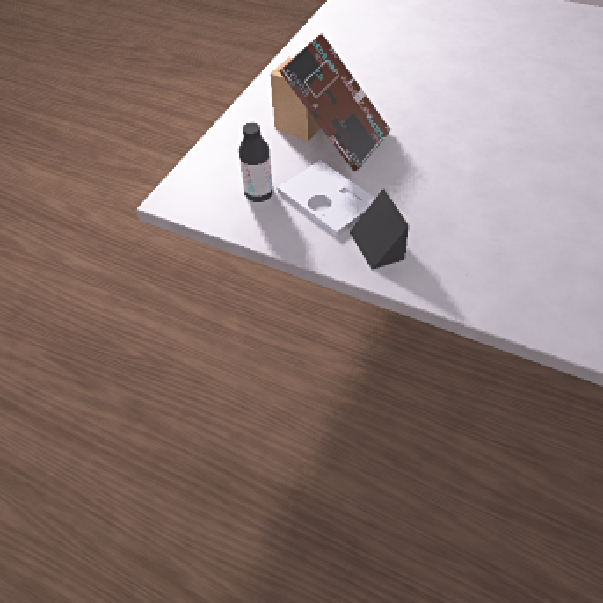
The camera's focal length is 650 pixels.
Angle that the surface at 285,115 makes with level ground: 90°
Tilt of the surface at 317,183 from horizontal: 0°
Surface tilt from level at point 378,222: 54°
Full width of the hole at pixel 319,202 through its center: 0.042m
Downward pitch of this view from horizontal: 53°
